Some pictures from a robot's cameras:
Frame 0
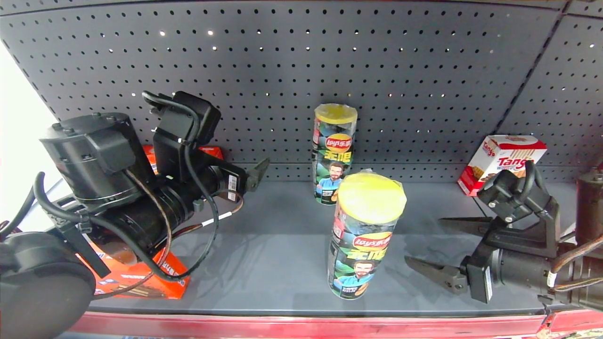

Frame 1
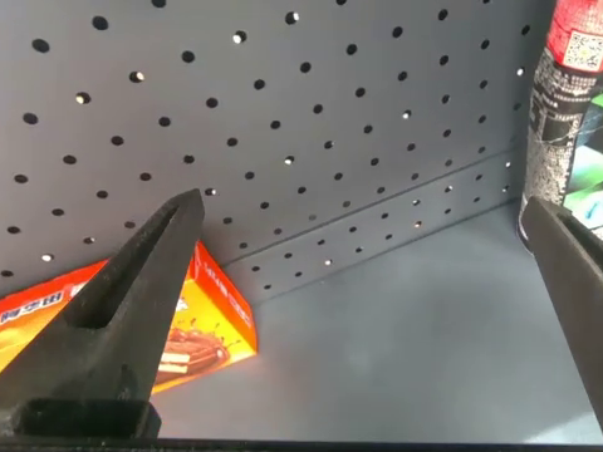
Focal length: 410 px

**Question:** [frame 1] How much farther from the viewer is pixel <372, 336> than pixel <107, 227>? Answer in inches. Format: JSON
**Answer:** {"value_in": 1.6}

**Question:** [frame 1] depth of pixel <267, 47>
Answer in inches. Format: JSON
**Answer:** {"value_in": 7.7}

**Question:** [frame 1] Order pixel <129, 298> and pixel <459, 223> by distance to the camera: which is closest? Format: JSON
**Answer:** {"value": "pixel <129, 298>"}

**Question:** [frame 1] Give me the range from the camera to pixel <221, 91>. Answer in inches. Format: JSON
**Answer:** {"value_in": 8.1}

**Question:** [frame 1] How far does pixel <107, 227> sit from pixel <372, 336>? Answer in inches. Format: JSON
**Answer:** {"value_in": 7.2}

